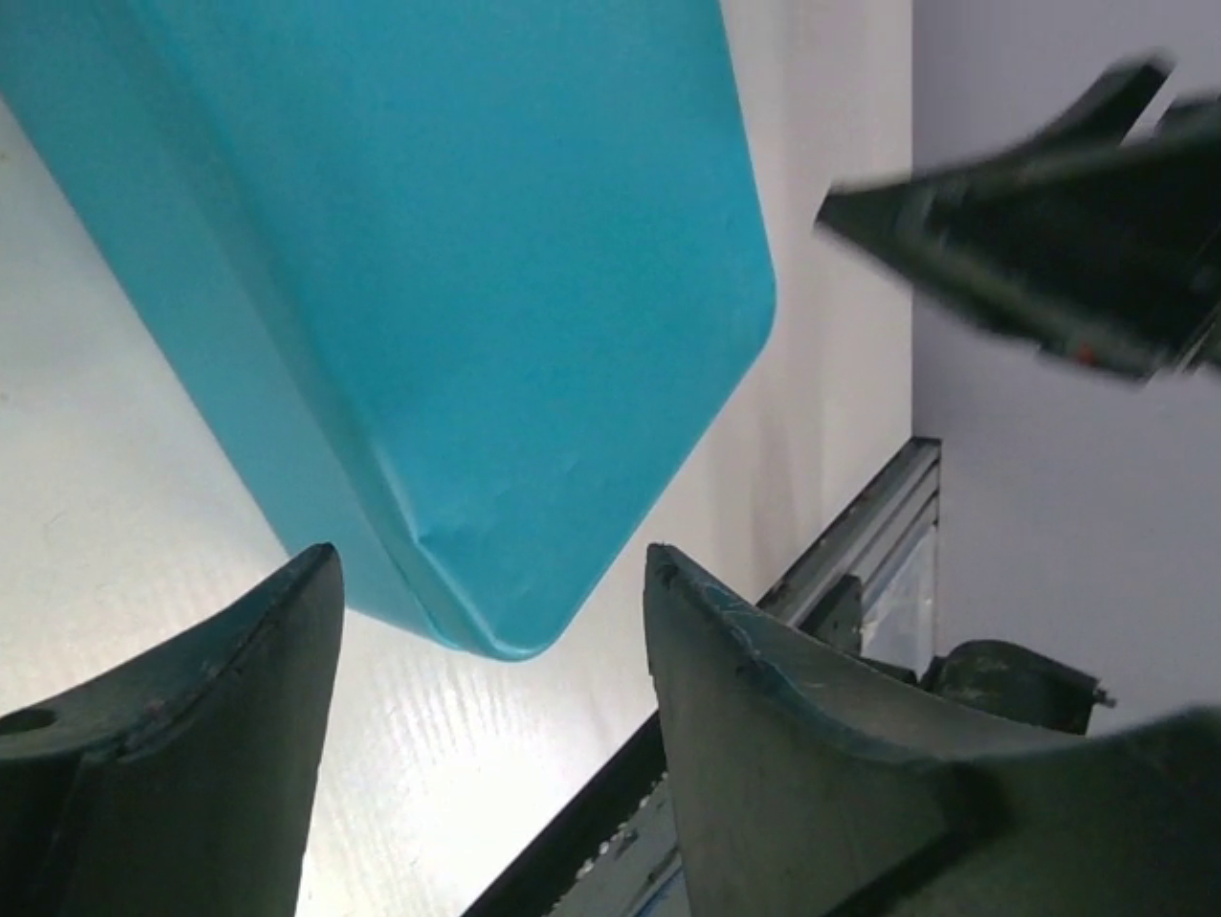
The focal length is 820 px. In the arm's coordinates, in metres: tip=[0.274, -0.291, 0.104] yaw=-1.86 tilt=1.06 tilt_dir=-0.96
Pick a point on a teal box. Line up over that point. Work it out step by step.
Teal box: at (414, 200)
Where the gripper would land: (368, 533)
Offset right in the picture ≈ 0.008 m
Offset up in the picture ≈ 0.068 m
Picture right, in the arm's axes = (cos(yaw), sin(yaw)) = (cos(-1.86), sin(-1.86)) = (-0.285, -0.958)
Picture up, in the arm's axes = (-sin(yaw), cos(yaw)) = (0.958, -0.285)
Move = offset right × picture right + offset up × picture up = 0.008 × (-0.285, -0.958) + 0.068 × (0.958, -0.285) = (0.063, -0.027) m
Target = tip + move = (0.274, -0.291) + (0.063, -0.027) = (0.337, -0.318) m
Length of the move = √(0.063² + (-0.027)²) = 0.069 m
Lined up to begin with (within 0.02 m)? 0.069 ≥ 0.02, so no
